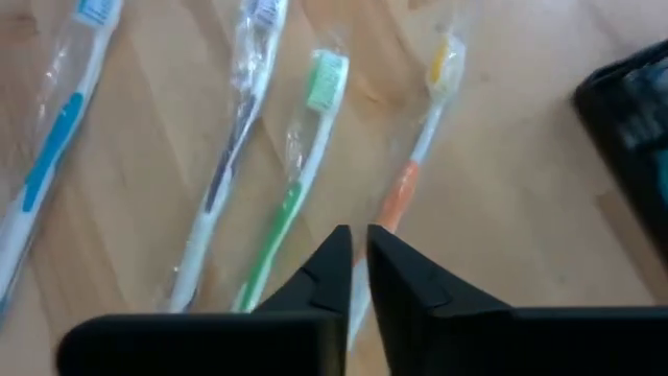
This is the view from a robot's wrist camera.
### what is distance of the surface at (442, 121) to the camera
0.168m

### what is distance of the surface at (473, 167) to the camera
0.164m

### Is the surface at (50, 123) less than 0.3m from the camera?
yes

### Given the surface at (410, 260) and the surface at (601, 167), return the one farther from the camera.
the surface at (601, 167)

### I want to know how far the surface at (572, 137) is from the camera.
0.167m

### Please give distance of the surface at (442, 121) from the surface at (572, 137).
0.066m

